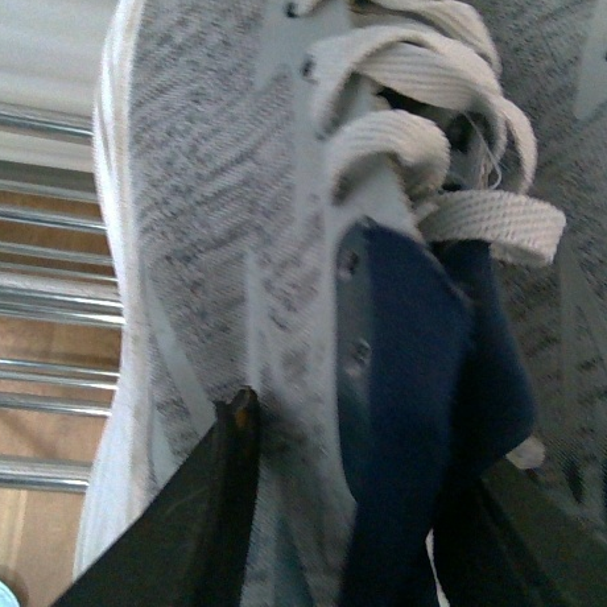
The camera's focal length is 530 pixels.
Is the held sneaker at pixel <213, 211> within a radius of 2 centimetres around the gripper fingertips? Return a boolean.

false

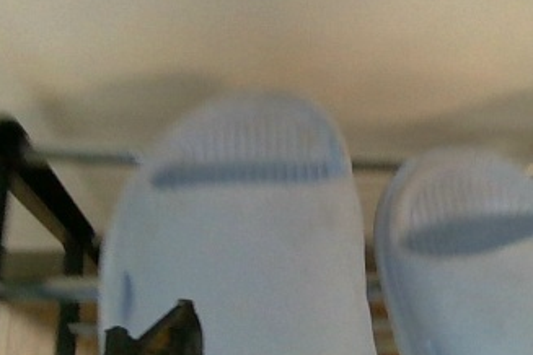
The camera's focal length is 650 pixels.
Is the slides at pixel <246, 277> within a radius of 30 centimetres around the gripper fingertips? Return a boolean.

true

